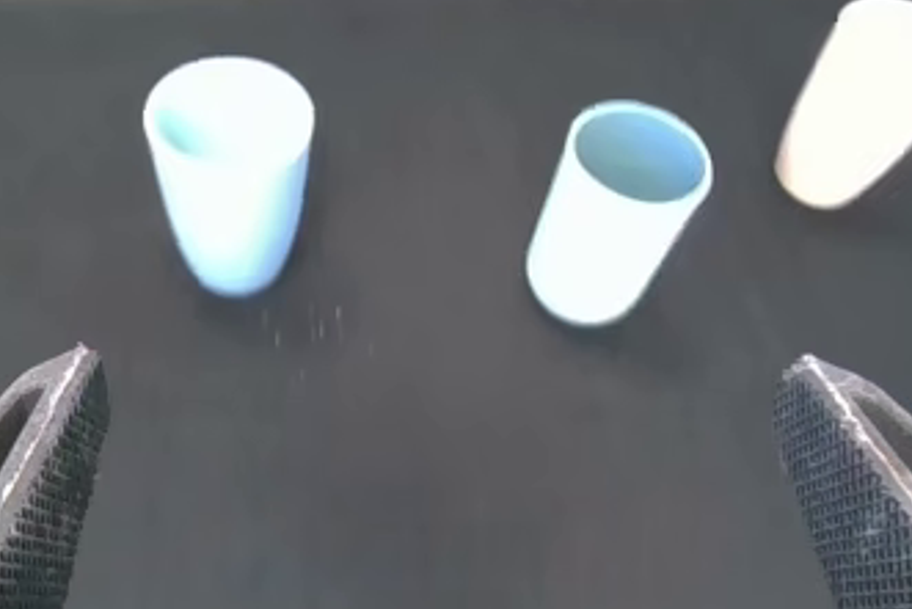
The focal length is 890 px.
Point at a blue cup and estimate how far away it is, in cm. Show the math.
Location: (230, 108)
Endpoints: (228, 59), (228, 293)
Size in pixels = 293 - 59 = 234 px
True size ≈ 11.6 cm
Distance from the camera = focal length * true size / size in pixels = 890 * 11.6 / 234 = 44.1 cm
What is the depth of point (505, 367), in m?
0.47
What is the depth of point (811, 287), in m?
0.52
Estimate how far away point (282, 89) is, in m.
0.43
